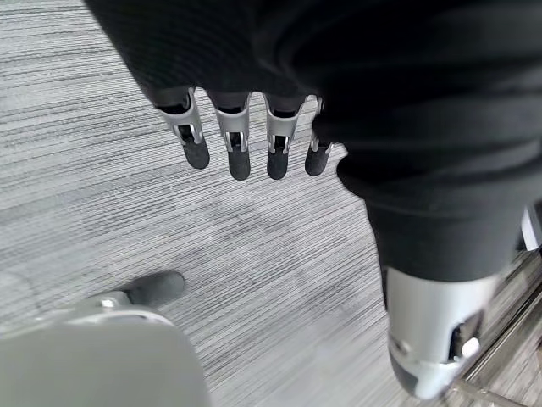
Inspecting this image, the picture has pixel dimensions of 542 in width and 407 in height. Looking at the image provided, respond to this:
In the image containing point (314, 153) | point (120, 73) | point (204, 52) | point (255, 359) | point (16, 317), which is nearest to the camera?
point (204, 52)

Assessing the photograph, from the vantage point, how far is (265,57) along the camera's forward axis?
61mm

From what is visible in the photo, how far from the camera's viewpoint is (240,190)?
0.591 m

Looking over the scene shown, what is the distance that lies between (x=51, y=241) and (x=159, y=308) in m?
0.215

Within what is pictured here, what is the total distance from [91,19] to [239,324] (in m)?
0.662

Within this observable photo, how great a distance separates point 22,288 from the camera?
43.0cm

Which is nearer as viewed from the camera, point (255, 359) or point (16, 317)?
point (16, 317)

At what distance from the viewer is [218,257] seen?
563 millimetres

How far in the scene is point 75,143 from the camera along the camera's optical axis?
46.9 cm

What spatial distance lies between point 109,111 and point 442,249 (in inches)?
23.30

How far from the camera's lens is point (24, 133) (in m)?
0.440

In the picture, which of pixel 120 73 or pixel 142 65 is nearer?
pixel 142 65

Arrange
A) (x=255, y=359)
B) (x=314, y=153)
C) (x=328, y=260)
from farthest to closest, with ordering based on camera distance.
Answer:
(x=328, y=260) > (x=255, y=359) > (x=314, y=153)

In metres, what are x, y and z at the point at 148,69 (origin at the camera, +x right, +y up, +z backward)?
(-0.035, 0.041, -0.073)

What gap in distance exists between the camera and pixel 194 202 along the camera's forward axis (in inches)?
21.52

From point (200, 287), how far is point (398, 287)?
1.715 ft

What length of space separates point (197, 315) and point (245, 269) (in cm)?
13.3

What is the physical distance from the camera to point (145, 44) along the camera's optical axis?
65 mm

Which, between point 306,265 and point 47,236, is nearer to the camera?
point 47,236

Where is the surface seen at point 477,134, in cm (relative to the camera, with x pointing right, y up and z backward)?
(3.5, 1.5, -4.7)

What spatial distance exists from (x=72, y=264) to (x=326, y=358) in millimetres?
583

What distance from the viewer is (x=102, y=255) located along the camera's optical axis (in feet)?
1.560

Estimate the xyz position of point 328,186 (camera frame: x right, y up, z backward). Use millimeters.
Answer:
(134, 83, -692)
